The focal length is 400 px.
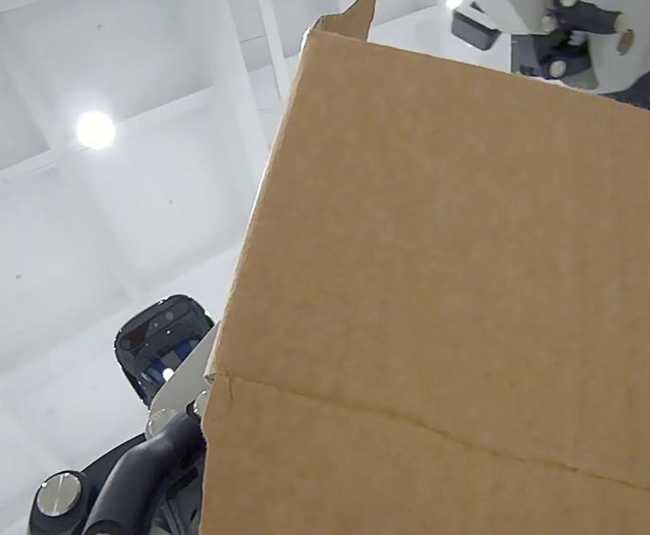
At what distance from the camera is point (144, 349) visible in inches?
23.01

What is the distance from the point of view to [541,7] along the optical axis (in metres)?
0.19

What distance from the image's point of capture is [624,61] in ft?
0.68

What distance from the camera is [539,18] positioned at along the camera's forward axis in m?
0.19

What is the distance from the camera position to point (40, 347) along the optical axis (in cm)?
347.3

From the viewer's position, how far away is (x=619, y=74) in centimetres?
21.2
